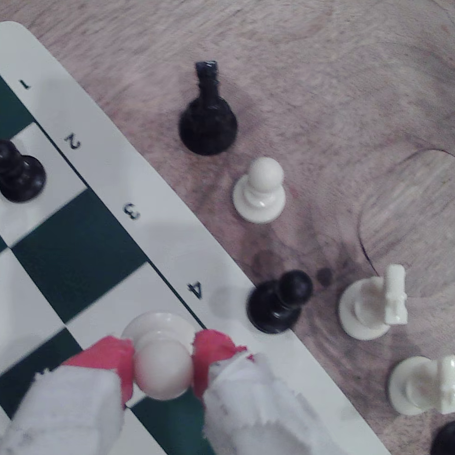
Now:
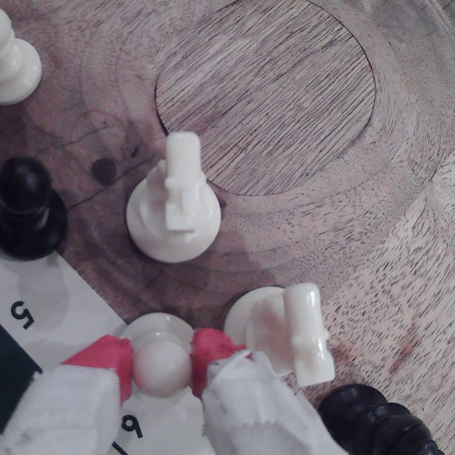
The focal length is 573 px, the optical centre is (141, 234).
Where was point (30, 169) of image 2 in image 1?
[302, 279]
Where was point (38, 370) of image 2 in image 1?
hidden
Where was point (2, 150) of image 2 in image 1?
[255, 256]
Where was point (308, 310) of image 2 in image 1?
[451, 371]
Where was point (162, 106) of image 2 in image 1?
[363, 233]
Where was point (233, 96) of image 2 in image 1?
[405, 228]
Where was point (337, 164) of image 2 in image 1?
out of view
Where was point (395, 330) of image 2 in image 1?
out of view
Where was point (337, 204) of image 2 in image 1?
out of view
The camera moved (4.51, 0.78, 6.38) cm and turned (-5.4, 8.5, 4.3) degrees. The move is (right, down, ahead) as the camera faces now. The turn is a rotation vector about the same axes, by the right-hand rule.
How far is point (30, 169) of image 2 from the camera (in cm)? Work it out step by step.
In image 1: (302, 279)
Lens distortion: too large to triangulate
Depth: about 10.7 cm
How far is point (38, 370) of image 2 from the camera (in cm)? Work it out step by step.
In image 1: hidden, so can't triangulate
Depth: about 12.8 cm
